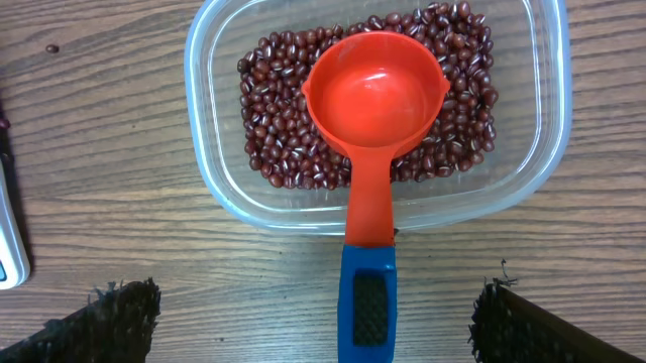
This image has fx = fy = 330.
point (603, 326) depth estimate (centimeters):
20.6
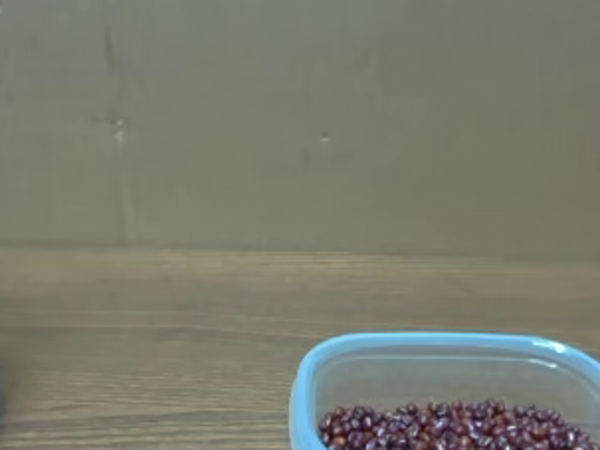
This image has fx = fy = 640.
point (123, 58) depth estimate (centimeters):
57.4
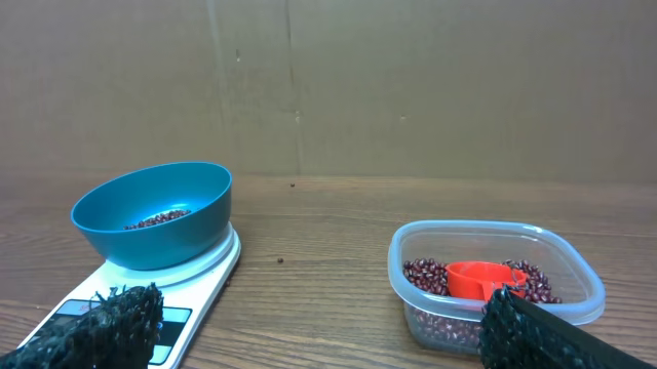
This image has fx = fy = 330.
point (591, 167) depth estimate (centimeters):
55.6
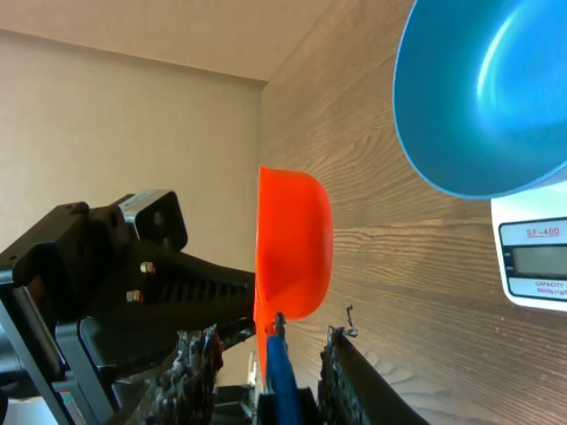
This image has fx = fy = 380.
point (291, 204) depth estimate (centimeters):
14.5
